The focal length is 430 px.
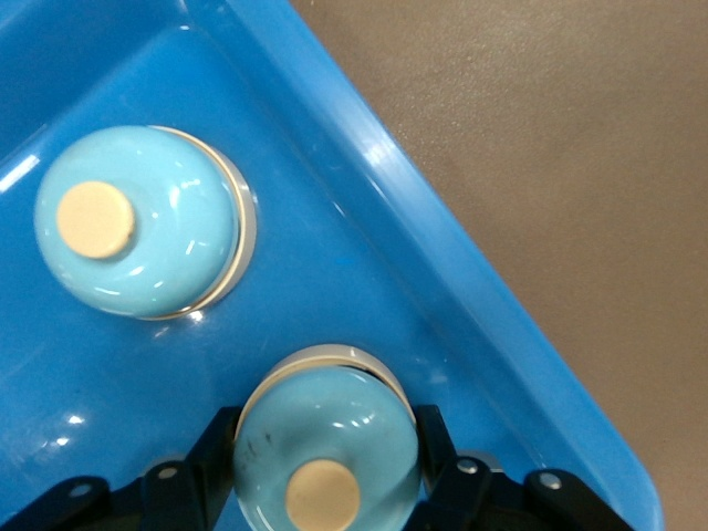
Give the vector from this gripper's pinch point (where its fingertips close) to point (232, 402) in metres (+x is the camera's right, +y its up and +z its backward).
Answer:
(-0.035, 0.010, 0.006)

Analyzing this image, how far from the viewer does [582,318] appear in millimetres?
155

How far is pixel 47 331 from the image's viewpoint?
6.17 inches

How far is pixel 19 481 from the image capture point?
161mm

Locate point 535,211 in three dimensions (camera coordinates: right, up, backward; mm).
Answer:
(64, 20, -153)

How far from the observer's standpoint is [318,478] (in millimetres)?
111

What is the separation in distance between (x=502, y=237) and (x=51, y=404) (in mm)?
178

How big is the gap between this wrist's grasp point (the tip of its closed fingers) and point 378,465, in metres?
0.05

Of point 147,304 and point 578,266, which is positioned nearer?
point 147,304

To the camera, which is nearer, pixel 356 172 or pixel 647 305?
pixel 356 172

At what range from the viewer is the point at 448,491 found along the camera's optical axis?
0.330 feet

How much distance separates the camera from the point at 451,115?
0.15m

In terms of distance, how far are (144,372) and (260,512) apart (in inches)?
2.79

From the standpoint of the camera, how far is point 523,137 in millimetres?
151

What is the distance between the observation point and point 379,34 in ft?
0.49

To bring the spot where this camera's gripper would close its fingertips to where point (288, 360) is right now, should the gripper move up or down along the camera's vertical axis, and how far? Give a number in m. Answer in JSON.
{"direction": "up", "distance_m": 0.028}

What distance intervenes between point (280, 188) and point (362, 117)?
0.04 m

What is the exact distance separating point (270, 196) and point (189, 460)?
0.09 meters

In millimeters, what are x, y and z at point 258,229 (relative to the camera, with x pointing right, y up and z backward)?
(-35, 13, -153)

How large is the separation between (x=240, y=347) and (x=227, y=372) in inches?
0.41

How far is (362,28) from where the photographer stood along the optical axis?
5.90 inches

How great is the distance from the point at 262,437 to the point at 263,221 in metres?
0.07

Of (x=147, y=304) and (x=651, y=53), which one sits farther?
(x=651, y=53)

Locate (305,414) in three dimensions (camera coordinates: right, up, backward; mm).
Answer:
(-14, -42, -121)

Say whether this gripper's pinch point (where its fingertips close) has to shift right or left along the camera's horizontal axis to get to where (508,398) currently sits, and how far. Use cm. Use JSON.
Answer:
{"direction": "right", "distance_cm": 6.0}
